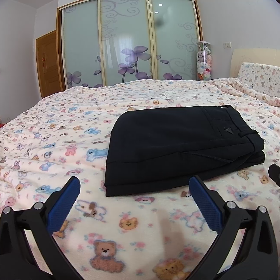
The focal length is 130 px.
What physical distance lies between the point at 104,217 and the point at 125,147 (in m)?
0.120

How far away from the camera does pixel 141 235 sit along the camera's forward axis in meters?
0.113

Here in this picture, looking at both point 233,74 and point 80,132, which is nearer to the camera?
point 80,132

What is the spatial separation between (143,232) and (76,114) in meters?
0.481

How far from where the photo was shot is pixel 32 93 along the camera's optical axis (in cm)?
219.1

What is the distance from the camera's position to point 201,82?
3.291 ft

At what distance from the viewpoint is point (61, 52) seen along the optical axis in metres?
1.615

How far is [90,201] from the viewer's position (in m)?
0.158

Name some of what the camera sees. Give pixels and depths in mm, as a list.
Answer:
- teddy-bear bedspread (49, 138): 322 mm
- sliding-door wardrobe (129, 40): 1682 mm

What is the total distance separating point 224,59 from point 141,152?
2009mm

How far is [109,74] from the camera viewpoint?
1.943 meters

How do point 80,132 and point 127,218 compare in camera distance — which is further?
point 80,132

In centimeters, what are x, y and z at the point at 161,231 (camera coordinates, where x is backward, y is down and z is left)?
(-11.5, 9.7, -2.4)

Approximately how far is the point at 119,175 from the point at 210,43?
7.681 ft

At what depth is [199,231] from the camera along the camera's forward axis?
106mm

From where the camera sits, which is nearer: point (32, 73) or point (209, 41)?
point (209, 41)

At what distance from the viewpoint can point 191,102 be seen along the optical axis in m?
0.491

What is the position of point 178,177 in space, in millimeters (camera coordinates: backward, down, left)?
(-176, 53, -55)
